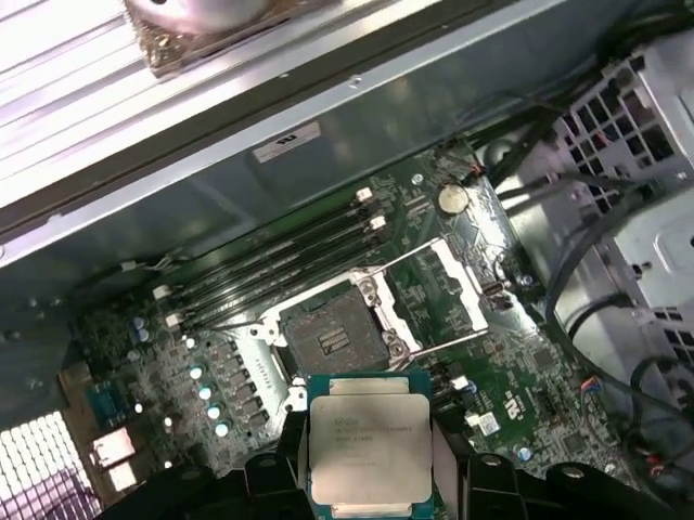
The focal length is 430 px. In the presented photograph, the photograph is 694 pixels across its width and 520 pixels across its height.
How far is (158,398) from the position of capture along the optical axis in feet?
0.953

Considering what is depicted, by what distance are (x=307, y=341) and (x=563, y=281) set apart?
162 millimetres

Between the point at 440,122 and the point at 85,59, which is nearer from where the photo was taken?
the point at 440,122

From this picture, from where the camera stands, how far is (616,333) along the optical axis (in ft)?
0.986

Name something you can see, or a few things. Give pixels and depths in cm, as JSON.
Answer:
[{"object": "cpu cover", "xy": [464, 288], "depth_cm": 29.1}, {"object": "thin metal lever", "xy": [446, 345], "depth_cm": 28.8}]

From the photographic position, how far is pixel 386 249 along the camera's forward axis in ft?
0.968

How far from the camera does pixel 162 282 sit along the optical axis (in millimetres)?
297

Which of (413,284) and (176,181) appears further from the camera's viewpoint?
(413,284)

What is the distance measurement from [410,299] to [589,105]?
0.164 m

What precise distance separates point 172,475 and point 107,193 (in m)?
0.098

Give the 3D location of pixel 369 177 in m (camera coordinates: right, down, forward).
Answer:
(0.017, -0.061, 0.299)

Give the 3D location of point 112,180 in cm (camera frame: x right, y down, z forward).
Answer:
(-8.1, -3.0, 14.9)

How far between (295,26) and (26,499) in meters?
0.346

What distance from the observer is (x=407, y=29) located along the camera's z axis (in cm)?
15.0

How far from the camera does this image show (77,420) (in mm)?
263

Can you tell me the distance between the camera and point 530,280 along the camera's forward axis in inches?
11.44

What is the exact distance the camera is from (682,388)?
299mm

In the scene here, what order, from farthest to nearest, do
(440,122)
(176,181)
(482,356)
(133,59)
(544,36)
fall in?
1. (133,59)
2. (482,356)
3. (440,122)
4. (544,36)
5. (176,181)
